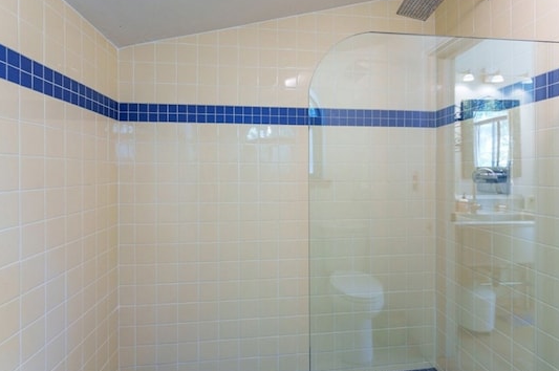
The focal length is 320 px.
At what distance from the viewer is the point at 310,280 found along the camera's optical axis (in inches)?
77.6

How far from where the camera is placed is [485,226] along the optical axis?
5.30 ft

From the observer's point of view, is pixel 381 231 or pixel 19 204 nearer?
pixel 19 204

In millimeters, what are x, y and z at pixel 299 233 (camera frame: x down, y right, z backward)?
(300, 130, -2020)

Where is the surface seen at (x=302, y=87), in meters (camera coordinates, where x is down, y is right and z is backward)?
(-0.62, 0.15, -1.97)

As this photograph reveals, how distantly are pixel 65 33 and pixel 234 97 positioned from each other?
0.86 meters

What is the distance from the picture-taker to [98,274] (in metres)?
1.72

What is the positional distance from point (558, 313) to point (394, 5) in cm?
188

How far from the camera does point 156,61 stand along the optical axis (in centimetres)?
191

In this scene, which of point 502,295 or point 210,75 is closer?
point 502,295

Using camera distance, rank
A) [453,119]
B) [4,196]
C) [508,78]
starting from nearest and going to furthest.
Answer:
[4,196] → [508,78] → [453,119]

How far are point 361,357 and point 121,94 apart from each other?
2.14 metres

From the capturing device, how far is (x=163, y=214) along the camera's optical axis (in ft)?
6.41

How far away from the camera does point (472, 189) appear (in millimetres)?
1676

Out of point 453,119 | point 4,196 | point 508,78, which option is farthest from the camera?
point 453,119

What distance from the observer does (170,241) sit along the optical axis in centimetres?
196

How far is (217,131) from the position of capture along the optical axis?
1950mm

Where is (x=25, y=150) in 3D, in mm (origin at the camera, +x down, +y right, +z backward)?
(-127, -901, -1178)

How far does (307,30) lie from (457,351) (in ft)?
6.99

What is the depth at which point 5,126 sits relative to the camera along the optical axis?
42.6 inches

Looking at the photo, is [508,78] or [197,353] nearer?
[508,78]

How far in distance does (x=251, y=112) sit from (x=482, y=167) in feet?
4.37

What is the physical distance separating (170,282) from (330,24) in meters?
1.88
